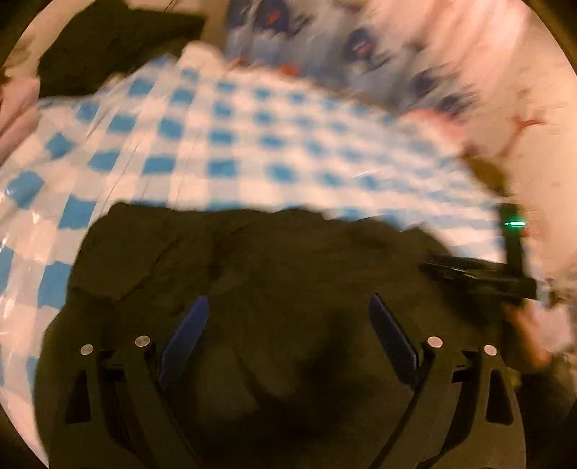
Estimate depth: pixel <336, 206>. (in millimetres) 396 mm
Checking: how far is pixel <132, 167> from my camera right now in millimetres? 286 mm
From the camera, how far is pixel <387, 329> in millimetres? 91 mm
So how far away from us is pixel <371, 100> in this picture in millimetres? 773 mm
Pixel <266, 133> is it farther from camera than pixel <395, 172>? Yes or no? no
